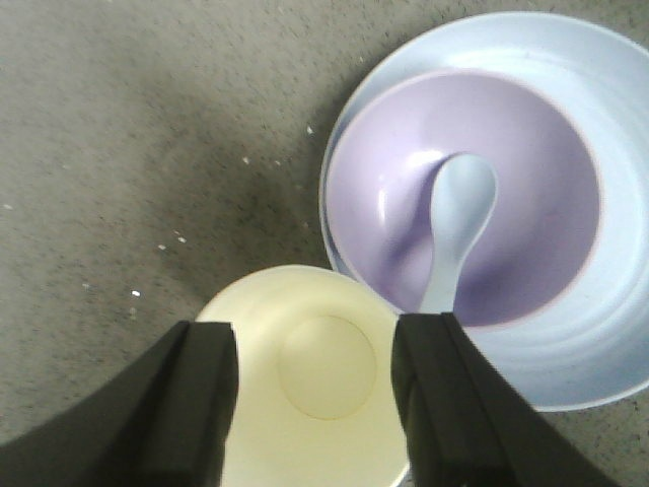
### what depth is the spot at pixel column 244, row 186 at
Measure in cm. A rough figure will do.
33 cm from the camera.

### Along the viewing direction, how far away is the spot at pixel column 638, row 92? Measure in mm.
Around 296 mm.

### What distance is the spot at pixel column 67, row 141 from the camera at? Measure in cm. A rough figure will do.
It's about 36 cm away.

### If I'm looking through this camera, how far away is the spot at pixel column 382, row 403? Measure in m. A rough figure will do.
Estimated at 0.21 m.

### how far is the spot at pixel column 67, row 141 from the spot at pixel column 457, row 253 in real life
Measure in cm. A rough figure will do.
roughly 28 cm

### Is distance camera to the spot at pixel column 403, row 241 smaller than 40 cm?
Yes

